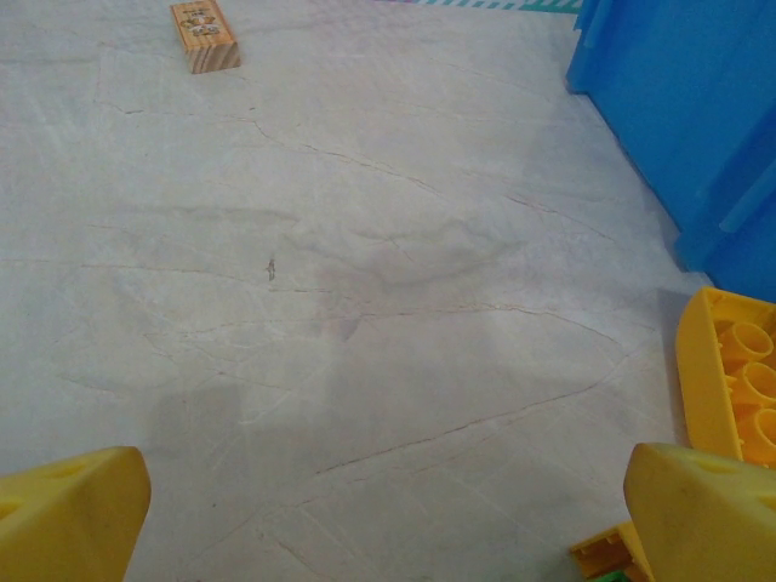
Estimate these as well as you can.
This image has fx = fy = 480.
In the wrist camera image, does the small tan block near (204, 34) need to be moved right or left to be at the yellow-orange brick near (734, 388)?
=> right
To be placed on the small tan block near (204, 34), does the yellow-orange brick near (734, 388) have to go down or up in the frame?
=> up
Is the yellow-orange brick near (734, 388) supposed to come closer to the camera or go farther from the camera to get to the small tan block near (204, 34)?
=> farther
